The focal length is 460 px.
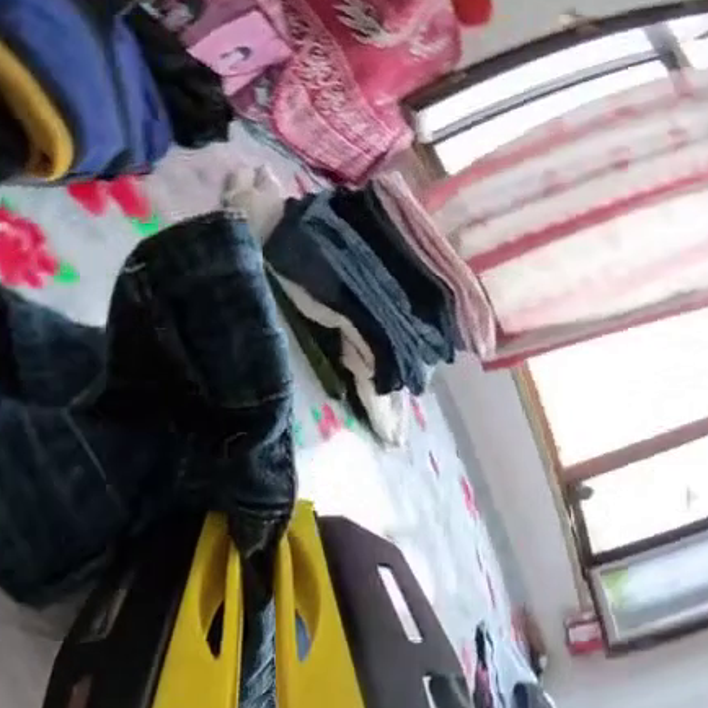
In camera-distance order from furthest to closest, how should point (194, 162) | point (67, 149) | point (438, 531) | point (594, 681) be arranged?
point (594, 681) → point (438, 531) → point (194, 162) → point (67, 149)

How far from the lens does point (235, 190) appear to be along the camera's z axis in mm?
789

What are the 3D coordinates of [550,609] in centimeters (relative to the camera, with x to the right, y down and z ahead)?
(114.7, 130.2, 217.1)

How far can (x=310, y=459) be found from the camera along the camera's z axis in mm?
598

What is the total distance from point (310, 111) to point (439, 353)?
2.950 feet

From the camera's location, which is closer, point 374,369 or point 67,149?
point 67,149

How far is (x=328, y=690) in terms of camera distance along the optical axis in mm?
61

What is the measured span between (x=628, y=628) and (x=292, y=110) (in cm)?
273.8

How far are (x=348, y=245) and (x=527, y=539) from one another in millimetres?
2020

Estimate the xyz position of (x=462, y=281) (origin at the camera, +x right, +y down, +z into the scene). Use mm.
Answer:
(176, -122, 762)

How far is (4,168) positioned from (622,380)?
2473 mm

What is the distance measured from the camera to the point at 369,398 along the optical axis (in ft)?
2.766

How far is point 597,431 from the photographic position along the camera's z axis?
7.250 feet

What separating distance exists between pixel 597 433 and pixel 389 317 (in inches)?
75.55

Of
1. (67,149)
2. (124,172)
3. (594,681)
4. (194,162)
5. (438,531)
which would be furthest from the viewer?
(594,681)

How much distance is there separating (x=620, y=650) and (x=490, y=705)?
5.420ft

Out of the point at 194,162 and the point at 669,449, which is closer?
the point at 194,162

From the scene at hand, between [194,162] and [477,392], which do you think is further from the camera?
[477,392]

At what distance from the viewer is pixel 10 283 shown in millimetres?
276

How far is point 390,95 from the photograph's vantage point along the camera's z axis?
1464 millimetres

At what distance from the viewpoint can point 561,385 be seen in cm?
223.1

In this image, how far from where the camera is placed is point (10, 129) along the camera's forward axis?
0.865ft

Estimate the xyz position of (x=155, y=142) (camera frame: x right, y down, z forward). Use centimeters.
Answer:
(-22.0, -26.6, 50.8)
